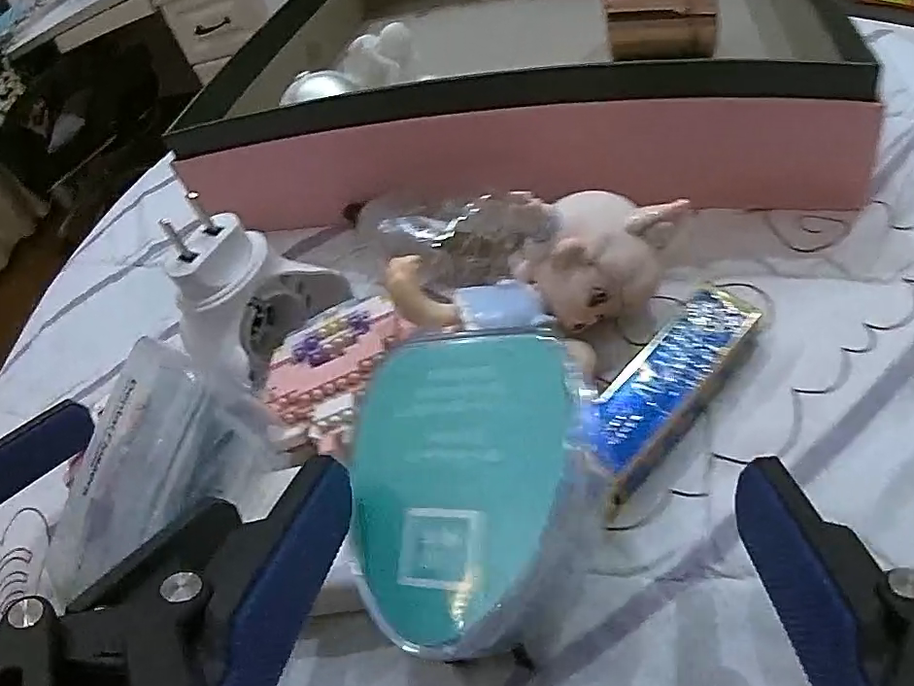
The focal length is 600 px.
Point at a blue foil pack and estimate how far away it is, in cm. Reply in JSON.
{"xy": [679, 383], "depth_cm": 15.2}
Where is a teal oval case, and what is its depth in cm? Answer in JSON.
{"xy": [456, 470], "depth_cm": 11.2}
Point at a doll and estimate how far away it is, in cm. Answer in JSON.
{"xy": [601, 266], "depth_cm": 15.7}
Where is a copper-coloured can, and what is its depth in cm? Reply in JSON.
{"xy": [660, 14], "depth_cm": 24.0}
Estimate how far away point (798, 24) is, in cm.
23.9
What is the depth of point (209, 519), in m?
0.12
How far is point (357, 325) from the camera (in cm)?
17.5
